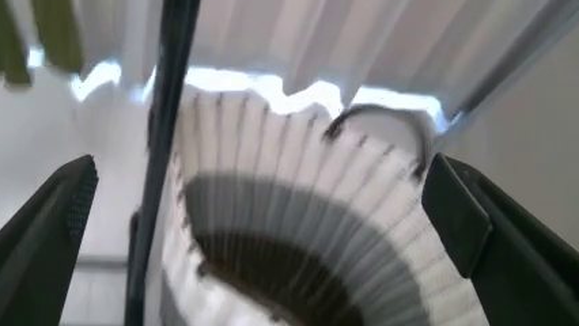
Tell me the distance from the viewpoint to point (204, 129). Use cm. about 66.6 centimeters
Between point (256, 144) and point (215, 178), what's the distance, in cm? about 10.1 centimeters
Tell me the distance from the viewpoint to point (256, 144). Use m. about 0.698 meters
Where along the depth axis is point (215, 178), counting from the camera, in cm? about 74.1 centimeters
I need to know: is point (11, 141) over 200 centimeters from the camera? no
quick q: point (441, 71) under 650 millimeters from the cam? no
